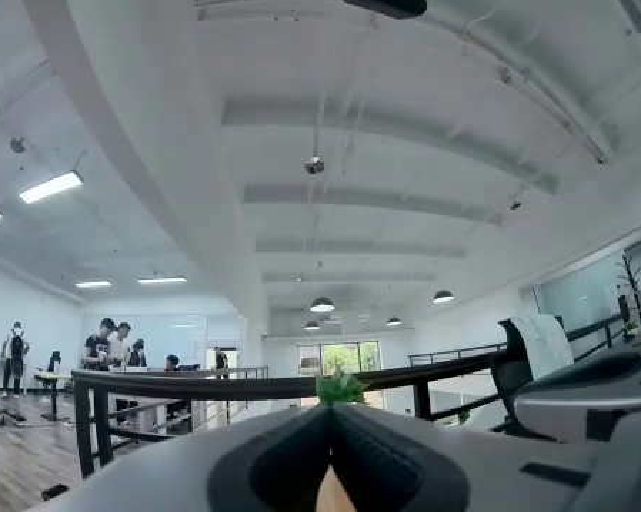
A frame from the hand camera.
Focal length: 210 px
| distance from pixel (283, 119) to the small green plant at (339, 388) | 2.68 m. |
| the small green plant at (339, 388) z distance from camera | 0.46 m. |
| front-most of pixel (331, 211), pixel (307, 251) | Pixel (331, 211). |
| pixel (356, 159) z distance from camera | 3.04 m. |
| camera-to-pixel (283, 119) distance | 2.30 m. |
| pixel (359, 127) vs pixel (377, 387) farther | Pixel (359, 127). |
| pixel (173, 273) z distance from camera | 4.64 m. |
